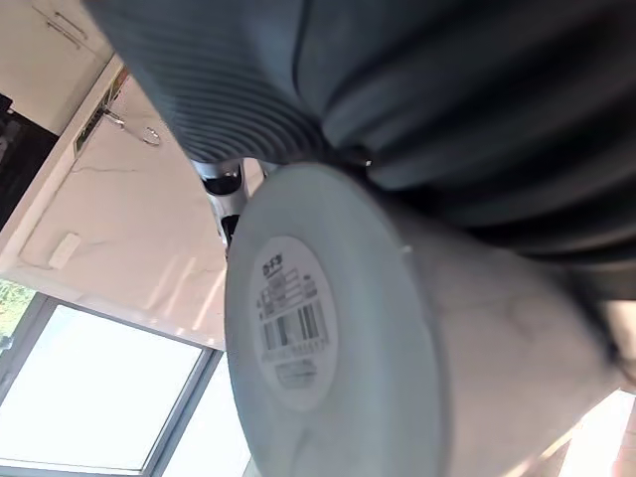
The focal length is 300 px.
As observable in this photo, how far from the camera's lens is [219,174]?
106 mm

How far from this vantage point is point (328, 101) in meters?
0.06

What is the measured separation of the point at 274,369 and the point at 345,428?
28 mm

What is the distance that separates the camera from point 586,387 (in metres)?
0.07

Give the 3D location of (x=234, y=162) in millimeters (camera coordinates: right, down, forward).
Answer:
(-30, -28, 100)

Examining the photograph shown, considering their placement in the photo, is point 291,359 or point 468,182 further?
point 291,359

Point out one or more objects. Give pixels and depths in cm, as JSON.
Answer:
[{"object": "dark cover", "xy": [397, 89], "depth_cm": 5.2}]

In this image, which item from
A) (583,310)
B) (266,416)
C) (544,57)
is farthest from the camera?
(266,416)

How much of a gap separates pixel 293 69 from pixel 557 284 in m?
0.07

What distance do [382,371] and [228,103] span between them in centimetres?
6.9

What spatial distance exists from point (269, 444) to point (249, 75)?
3.79 inches

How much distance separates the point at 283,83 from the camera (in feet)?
0.21

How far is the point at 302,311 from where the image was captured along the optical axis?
0.08 m

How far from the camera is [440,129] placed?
5.4cm

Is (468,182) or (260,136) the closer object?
(468,182)

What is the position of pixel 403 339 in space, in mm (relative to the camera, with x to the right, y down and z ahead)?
(15, 17, 55)

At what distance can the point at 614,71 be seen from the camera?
1.70 inches

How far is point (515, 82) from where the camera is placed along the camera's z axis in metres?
0.05
